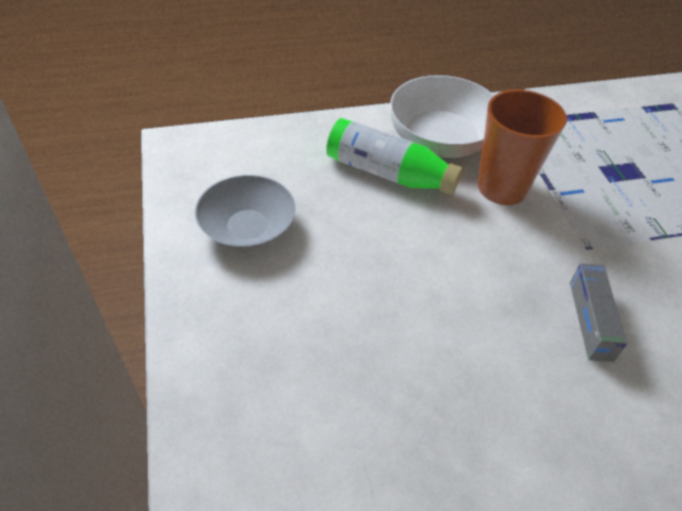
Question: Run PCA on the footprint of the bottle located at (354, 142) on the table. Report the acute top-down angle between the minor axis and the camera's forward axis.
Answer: approximately 28°

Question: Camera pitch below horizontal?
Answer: approximately 50°

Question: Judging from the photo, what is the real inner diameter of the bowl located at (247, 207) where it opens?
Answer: approximately 0.093 m

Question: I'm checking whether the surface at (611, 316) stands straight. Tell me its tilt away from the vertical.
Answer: approximately 90°

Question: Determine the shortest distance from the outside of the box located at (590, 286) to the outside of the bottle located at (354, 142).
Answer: approximately 0.143 m

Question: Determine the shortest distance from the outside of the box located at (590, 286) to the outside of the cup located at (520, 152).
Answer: approximately 0.104 m

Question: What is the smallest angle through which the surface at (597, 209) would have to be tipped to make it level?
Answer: approximately 0°

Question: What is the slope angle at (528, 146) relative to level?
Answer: approximately 83°

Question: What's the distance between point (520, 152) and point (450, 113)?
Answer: approximately 0.182 m

